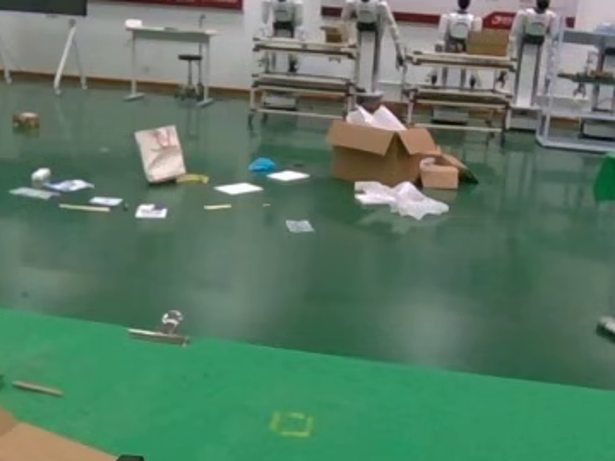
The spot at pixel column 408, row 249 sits 3.48 meters from the camera.
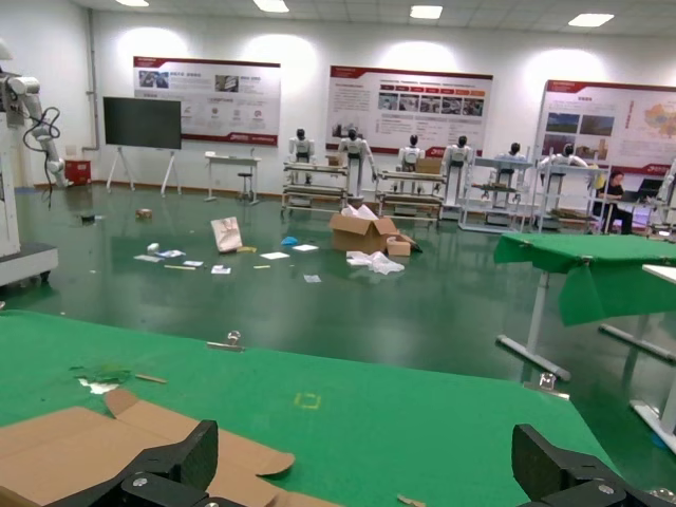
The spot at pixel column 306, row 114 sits 7.16 meters from the camera.
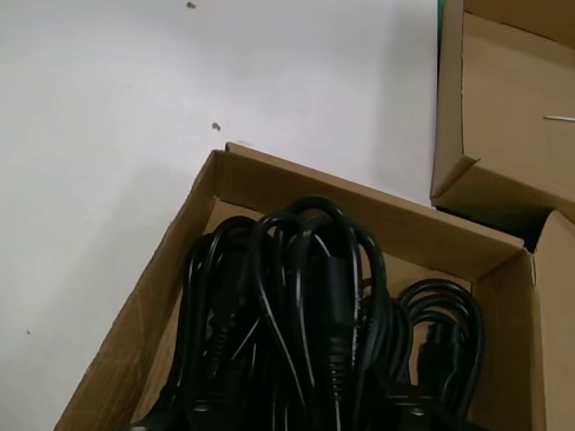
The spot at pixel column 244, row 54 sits 0.36 meters from the camera.
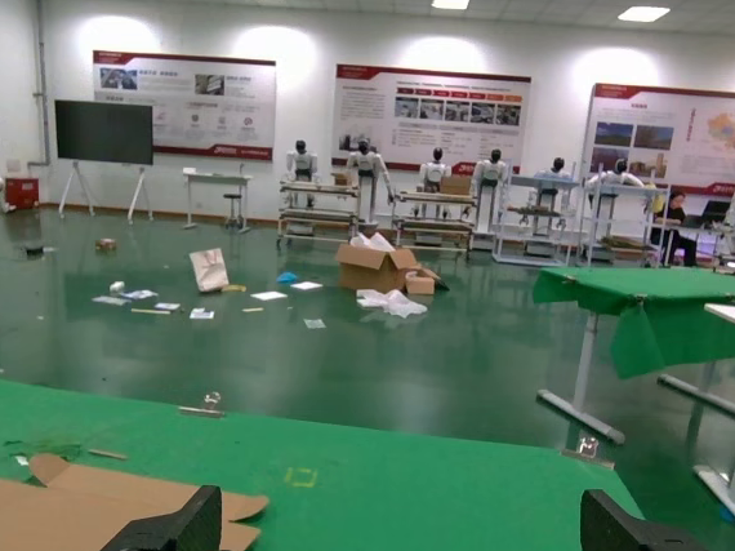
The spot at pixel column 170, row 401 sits 2.48 meters from the camera.
